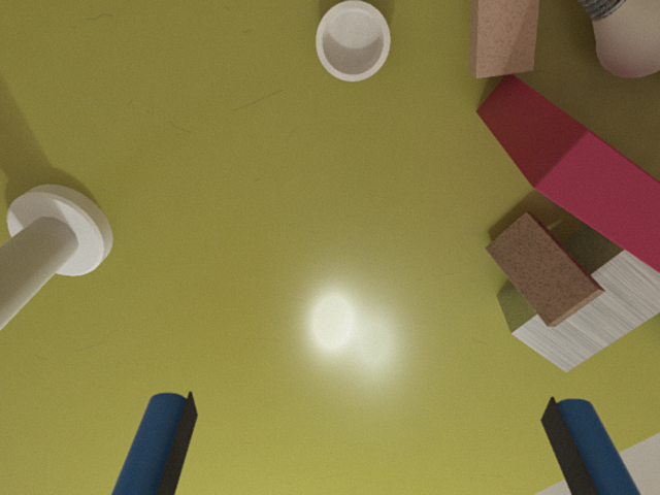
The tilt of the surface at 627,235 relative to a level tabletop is 0 deg.
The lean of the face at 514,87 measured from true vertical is 0 deg.
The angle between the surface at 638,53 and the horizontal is 27 deg.
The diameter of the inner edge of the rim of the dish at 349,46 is 1.7 inches.
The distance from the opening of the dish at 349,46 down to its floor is 0.5 inches.
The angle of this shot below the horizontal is 58 deg.
